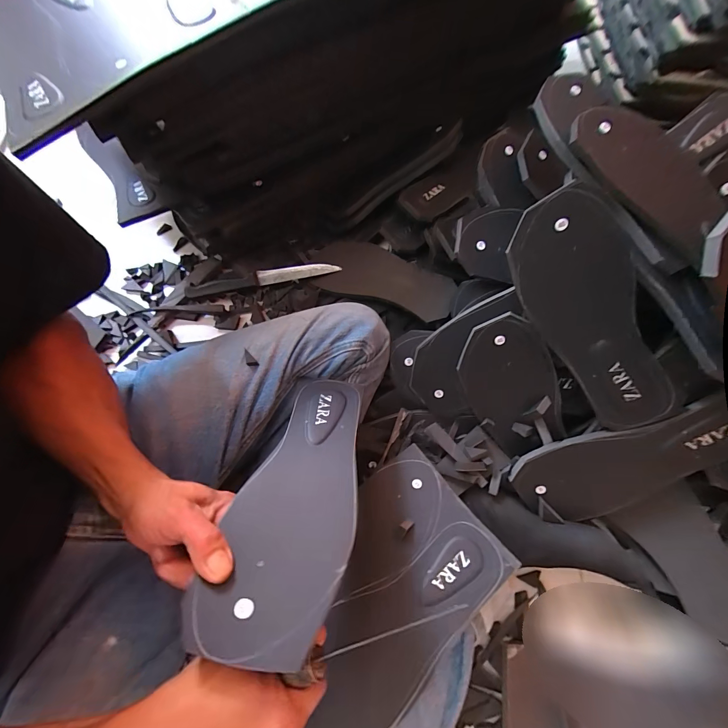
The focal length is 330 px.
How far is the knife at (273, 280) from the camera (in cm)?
55.4
